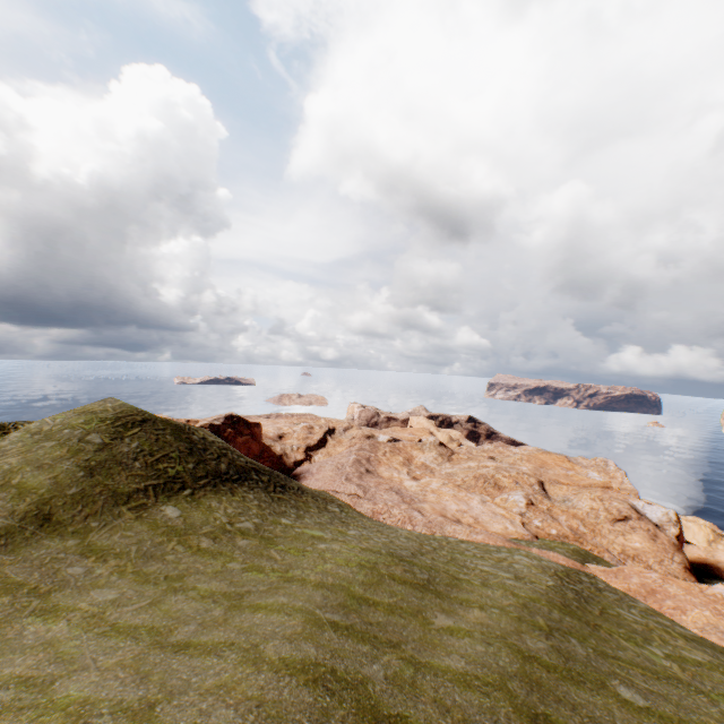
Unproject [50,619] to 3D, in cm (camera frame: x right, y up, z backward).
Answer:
(-981, -810, -1139)

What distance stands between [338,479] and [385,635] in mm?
33451

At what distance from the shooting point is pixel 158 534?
704 inches

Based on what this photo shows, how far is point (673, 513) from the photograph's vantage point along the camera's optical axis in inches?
1464

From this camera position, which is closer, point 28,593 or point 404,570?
point 28,593

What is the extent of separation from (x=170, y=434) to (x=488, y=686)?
23689 millimetres

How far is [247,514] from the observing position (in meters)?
22.6

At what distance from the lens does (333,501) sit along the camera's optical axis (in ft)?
116

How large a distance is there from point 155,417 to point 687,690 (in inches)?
1205

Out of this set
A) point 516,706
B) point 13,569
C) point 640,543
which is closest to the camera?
point 516,706

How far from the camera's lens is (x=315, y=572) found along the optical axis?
53.2 feet

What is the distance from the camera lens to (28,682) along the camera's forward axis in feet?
25.6

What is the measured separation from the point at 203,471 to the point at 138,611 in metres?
13.2

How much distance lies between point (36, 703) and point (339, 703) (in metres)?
5.84

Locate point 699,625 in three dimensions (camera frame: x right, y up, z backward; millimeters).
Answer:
(17913, -13952, -19203)

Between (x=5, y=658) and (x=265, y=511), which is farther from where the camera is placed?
(x=265, y=511)

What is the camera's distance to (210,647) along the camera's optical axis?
938 centimetres

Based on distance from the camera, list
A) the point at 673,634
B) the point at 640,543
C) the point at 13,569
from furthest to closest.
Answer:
the point at 640,543
the point at 673,634
the point at 13,569

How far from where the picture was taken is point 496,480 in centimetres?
4306

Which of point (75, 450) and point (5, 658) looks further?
point (75, 450)

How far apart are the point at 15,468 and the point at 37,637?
13009 millimetres

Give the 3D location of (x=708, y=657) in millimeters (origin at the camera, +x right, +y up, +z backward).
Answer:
(14966, -12769, -15625)

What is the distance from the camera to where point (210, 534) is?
1919 centimetres
